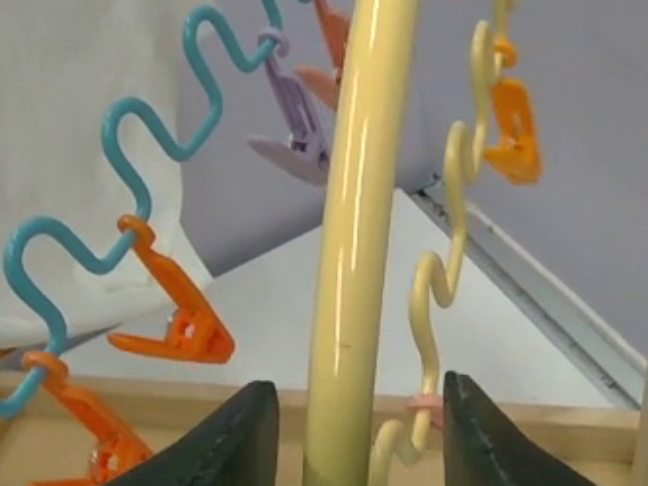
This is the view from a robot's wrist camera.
Query: is the spot at pixel (572, 256) closer than 300 mm to the camera
(yes/no)
Result: No.
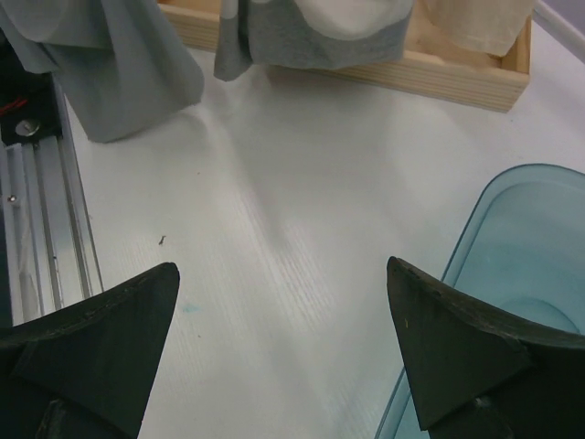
Query: is the spot at pixel (372, 395) closer than 560 mm to the camera
(yes/no)
Result: Yes.
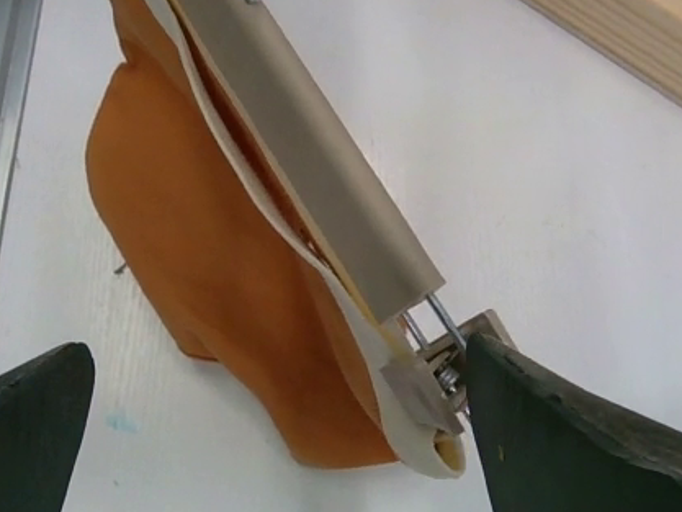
Query: is the spot at pixel (404, 277) closer than 70 mm to the camera
(yes/no)
Result: No.
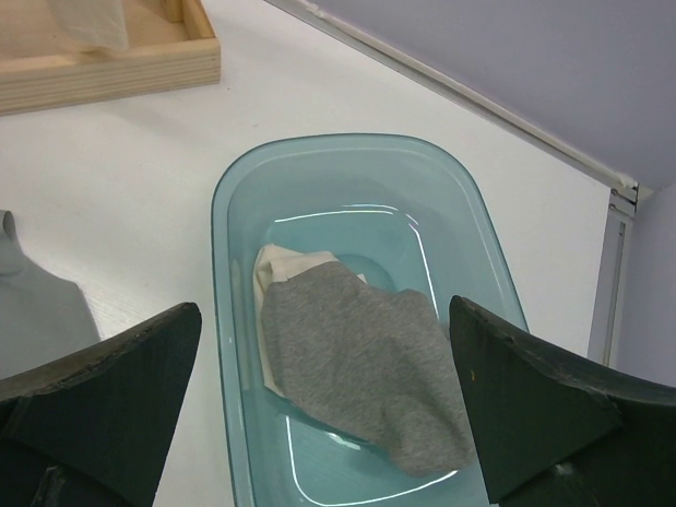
Query: is the spot at pixel (330, 121) closer than 400 mm to the camera
(yes/no)
Result: No.
